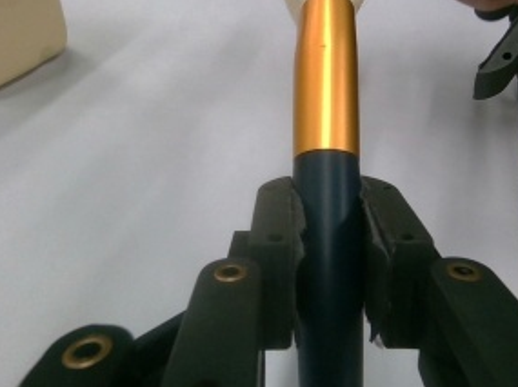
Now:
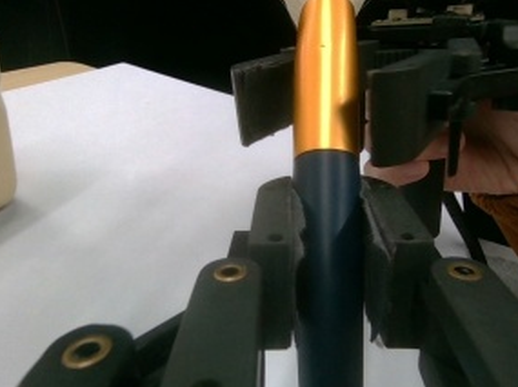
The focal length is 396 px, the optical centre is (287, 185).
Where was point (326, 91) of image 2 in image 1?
moved
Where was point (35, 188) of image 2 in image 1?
[84, 35]
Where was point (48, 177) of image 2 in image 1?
[93, 25]
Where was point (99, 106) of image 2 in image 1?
out of view
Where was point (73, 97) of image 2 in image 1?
out of view
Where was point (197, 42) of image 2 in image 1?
out of view
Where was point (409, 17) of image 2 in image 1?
out of view
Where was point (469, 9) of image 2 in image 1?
moved
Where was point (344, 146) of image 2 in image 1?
moved
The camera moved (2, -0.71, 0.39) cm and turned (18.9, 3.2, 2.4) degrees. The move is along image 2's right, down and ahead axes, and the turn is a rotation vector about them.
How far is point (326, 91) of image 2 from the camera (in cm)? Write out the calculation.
In image 1: it moved, so can't triangulate
Estimated depth ~ 8.9 cm
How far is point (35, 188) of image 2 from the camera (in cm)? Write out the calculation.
In image 1: (84, 35)
Lens distortion: small
Corrected for the turn = (84, 35) rotated by (-18.9, -3.2, -2.4) degrees = (66, 179)
Parallax in x = 66 - 35 = 31 px
Pixels from centre = 66 - 287 = -221 px
Depth = (focal length * move right - pixels from centre * move ahead) / parallax = (396 * 2 - (-221) * 0.39) / 31 = (792 - (-86.19)) / 31 = 878.19 / 31 = 28.3 cm
